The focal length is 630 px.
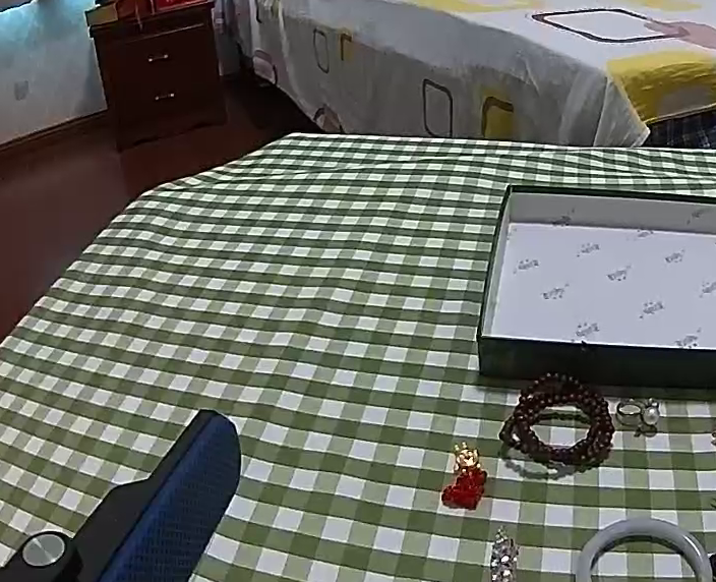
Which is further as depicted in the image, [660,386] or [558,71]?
[558,71]

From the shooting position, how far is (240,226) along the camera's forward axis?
23.70 inches

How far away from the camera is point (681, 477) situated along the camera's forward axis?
308mm

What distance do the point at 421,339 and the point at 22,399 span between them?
0.31 meters

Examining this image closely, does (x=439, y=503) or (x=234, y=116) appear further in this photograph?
(x=234, y=116)

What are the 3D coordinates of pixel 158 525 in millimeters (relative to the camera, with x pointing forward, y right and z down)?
(89, -32, 36)

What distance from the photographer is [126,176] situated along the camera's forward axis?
6.616 feet

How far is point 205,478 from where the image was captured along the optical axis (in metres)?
0.11

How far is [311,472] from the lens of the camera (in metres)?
0.36

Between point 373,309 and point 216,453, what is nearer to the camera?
point 216,453

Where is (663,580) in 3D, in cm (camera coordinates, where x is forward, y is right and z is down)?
(26.1, 14.4, 14.9)

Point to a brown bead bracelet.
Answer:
[558, 426]

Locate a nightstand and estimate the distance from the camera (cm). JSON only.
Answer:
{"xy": [160, 75], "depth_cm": 210.9}

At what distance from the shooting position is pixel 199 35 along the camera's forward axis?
6.825 ft

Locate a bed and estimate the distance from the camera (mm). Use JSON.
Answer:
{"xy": [546, 30], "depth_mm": 875}

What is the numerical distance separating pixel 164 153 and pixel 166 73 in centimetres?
29.0

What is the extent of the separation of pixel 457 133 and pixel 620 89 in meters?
0.38

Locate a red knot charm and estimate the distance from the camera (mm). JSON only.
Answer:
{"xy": [465, 489], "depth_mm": 322}

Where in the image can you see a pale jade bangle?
(645, 579)

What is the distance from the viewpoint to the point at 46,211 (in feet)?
6.18

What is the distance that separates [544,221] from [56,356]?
1.438 ft

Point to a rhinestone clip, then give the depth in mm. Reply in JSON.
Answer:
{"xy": [505, 566], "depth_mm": 288}

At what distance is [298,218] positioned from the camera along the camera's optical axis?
0.60 meters
